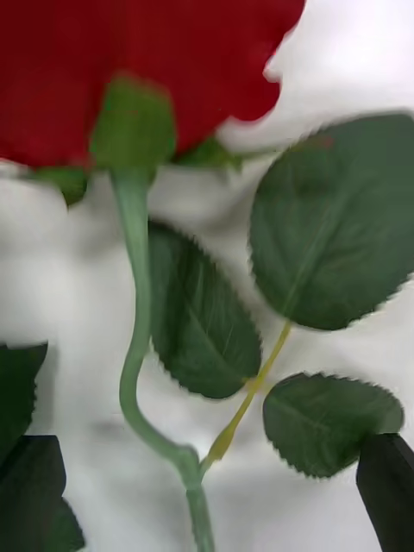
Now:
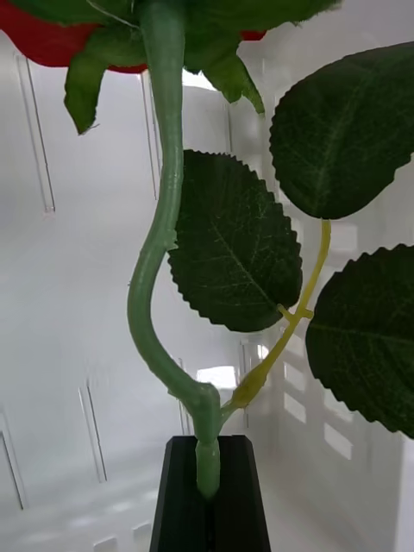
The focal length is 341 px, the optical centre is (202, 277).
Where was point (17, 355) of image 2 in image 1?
out of view
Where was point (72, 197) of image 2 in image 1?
out of view
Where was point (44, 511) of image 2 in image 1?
out of view
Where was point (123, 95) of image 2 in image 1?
out of view
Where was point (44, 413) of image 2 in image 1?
out of view
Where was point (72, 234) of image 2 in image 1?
out of view
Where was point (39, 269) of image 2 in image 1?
out of view
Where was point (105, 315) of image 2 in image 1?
out of view
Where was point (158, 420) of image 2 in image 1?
out of view
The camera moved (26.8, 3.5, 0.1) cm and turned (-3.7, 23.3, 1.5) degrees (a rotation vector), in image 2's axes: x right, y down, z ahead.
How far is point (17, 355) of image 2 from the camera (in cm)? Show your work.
Same point in image 1: out of view, so can't triangulate
Depth ~ 18.7 cm
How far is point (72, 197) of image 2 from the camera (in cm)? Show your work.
Same point in image 1: out of view, so can't triangulate
Depth ~ 18.0 cm
